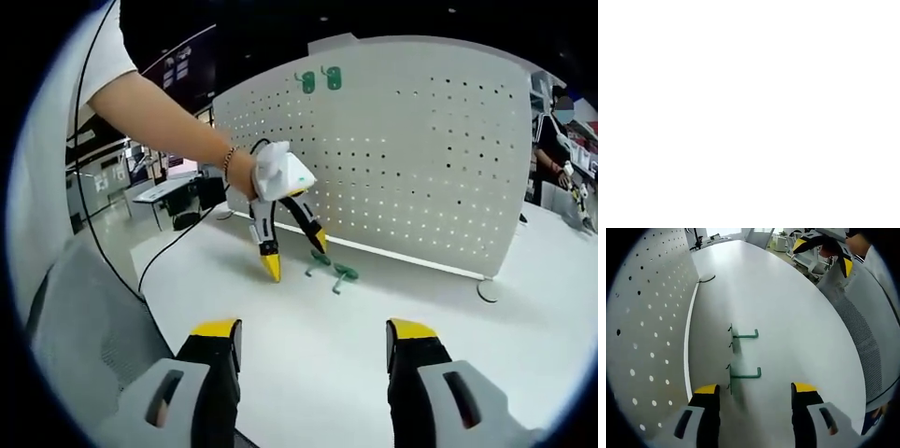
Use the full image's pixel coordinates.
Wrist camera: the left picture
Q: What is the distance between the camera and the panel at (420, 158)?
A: 25 centimeters
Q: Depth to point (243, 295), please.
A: 28 centimeters
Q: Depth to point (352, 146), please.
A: 30 centimeters
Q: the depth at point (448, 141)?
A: 21 centimeters
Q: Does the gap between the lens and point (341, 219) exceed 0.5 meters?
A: Nope
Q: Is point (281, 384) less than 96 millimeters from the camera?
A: Nope
